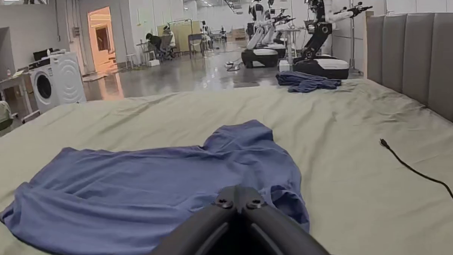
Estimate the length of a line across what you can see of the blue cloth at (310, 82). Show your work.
True size ≈ 32.6 cm
Edge pixels: (277, 81), (340, 83)
Apparent size = √((340 - 277)² + (83 - 81)²) = 63 px
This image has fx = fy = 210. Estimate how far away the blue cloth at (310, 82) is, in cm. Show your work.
Distance from the camera = focal length × true size / apparent size = 210 × 32.6 / 63 = 108.7 cm
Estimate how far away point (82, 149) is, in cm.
54.9
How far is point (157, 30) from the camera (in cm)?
719.8
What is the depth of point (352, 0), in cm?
291.4
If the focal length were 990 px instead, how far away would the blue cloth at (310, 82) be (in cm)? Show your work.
Distance from the camera = focal length × true size / apparent size = 990 × 32.6 / 63 = 512.3 cm
